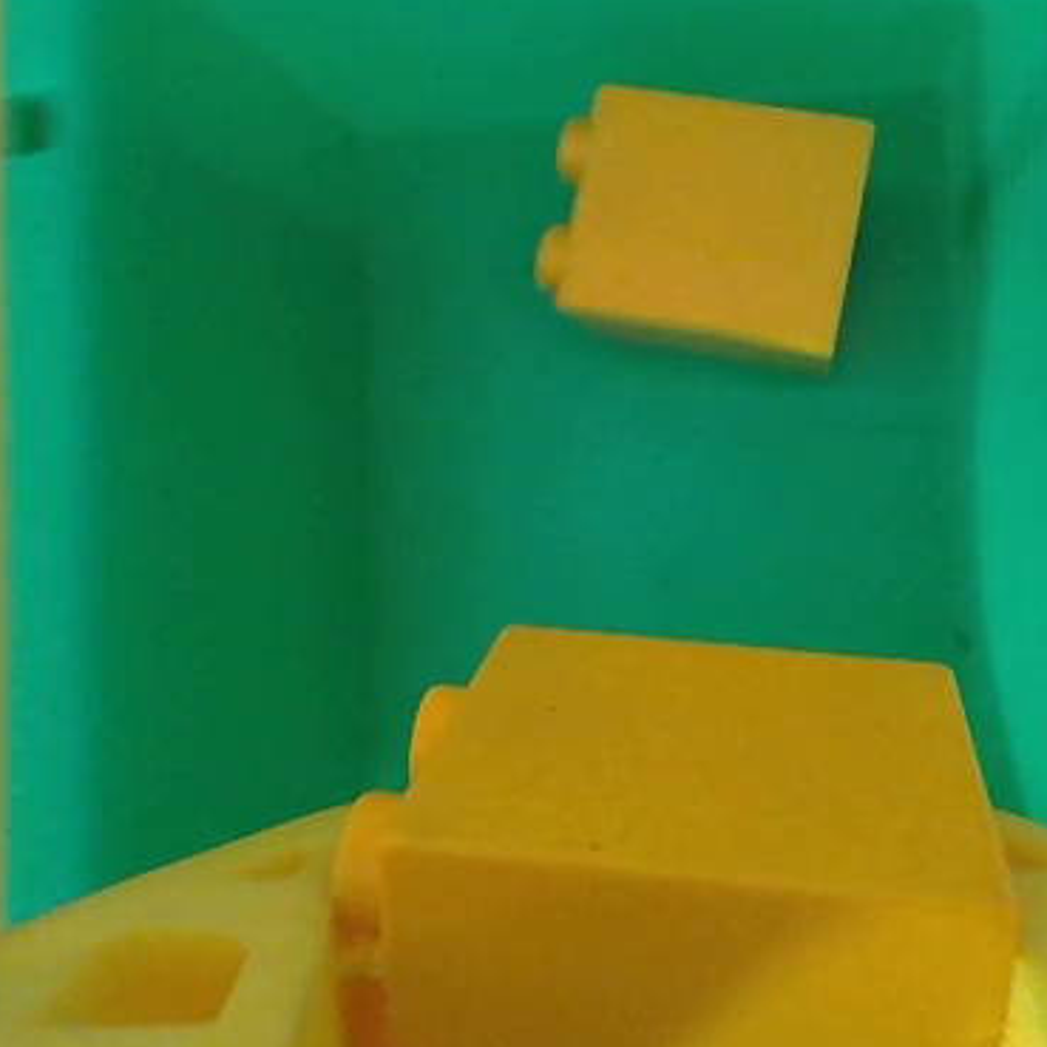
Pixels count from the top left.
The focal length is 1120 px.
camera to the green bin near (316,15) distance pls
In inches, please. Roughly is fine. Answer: 6in
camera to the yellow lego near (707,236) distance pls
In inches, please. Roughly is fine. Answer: 6in
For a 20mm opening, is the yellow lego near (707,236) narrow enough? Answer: Nope
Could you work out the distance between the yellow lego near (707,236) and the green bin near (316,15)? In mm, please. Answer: 59mm
